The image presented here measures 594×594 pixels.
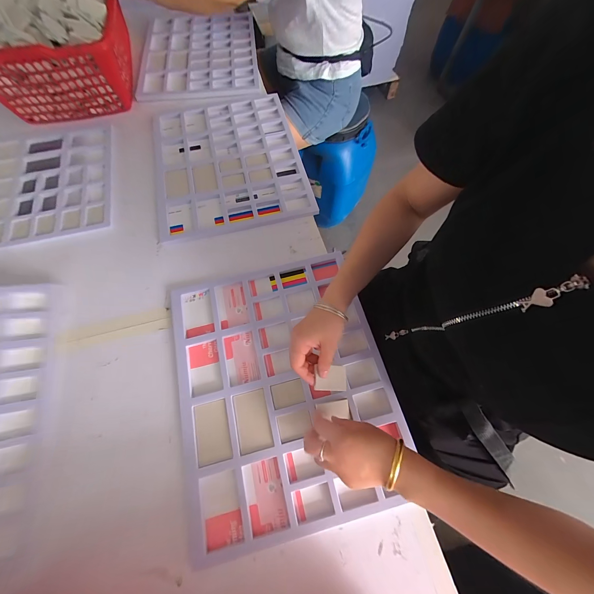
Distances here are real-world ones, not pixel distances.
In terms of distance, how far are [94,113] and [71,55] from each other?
0.15m

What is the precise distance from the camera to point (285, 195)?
0.60 meters

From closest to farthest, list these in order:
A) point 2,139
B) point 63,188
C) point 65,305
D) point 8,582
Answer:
point 8,582
point 65,305
point 63,188
point 2,139

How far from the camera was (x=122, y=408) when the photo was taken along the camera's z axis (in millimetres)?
443

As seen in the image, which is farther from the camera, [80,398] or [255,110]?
[255,110]

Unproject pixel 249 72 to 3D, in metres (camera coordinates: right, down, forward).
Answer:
(-0.140, -0.661, 0.769)

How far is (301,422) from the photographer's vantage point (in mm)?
423

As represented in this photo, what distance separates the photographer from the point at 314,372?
1.356ft

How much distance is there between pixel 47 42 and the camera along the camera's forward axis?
54.5 cm

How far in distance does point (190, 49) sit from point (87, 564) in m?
1.20

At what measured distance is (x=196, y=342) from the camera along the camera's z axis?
18.77 inches

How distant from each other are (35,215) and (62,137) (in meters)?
0.26

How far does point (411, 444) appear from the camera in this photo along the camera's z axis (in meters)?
0.41

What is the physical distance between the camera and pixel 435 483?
301mm

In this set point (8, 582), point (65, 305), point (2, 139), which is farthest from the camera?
point (2, 139)

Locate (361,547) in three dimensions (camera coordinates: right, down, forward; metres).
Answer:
(0.092, 0.357, 0.372)

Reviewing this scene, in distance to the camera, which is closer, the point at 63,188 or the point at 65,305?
the point at 65,305

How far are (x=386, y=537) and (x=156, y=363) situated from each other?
1.497 feet

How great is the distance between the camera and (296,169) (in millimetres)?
639

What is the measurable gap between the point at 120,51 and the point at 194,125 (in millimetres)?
242

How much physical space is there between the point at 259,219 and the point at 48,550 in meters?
0.62

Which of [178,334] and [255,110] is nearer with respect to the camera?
[178,334]

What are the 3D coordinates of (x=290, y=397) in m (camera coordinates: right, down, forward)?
(-0.011, 0.169, 0.439)
